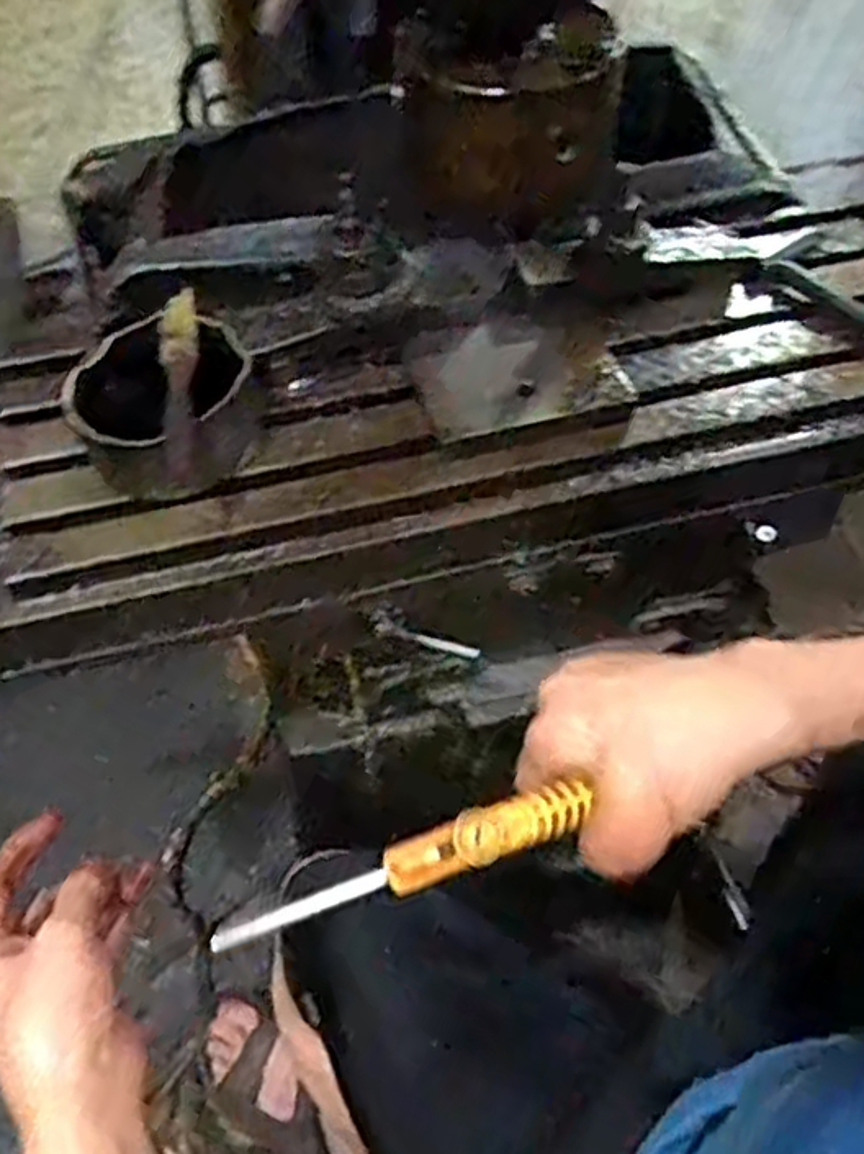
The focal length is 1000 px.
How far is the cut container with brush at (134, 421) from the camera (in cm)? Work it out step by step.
Edge pixels: (59, 404), (264, 404)
Actual span parallel to the image plane: about 12.7 cm
Span in pixels = 264 - 59 = 205 px
Distance = focal length * actual span / span in pixels = 1000 * 12.7 / 205 = 62.0 cm
